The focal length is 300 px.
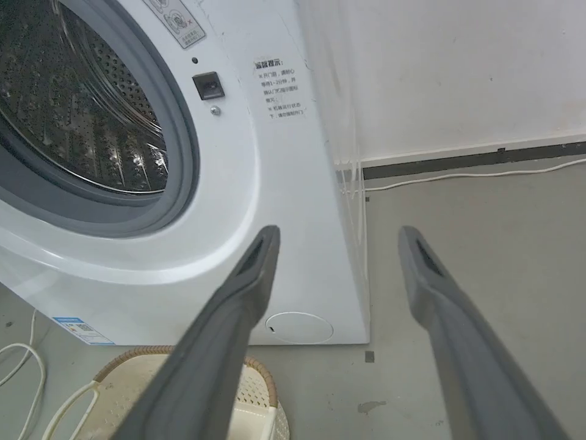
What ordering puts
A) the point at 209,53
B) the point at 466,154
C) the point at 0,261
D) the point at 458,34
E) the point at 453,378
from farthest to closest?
1. the point at 466,154
2. the point at 458,34
3. the point at 0,261
4. the point at 209,53
5. the point at 453,378

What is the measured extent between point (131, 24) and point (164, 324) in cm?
47.8

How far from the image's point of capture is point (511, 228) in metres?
0.63

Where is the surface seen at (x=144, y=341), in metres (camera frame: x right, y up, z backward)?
(-0.293, -0.241, -0.631)

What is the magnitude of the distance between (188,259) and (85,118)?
25.5 centimetres

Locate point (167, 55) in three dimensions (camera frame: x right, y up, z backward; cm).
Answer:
(-10.6, 14.0, -26.4)

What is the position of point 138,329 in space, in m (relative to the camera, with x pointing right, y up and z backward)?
(-0.289, -0.206, -0.598)

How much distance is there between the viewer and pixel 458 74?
0.67m

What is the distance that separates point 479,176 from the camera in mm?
770

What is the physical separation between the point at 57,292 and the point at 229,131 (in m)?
0.46

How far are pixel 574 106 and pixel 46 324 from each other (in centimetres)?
145.8

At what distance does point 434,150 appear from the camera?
80.6 centimetres

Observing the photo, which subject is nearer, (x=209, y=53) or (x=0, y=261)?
(x=209, y=53)

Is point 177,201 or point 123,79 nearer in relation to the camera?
point 177,201

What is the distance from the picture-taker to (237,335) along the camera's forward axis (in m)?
0.07

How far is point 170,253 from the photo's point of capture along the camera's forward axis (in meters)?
0.45

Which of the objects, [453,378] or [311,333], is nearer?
[453,378]

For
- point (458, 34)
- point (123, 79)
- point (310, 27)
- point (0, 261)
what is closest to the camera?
point (310, 27)

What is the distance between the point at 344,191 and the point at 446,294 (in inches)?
10.41

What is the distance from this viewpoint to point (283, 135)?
272 mm

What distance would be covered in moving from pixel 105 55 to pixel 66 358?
0.67 metres

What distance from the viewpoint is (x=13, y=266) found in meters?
0.51

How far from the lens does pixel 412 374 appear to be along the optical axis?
486 millimetres
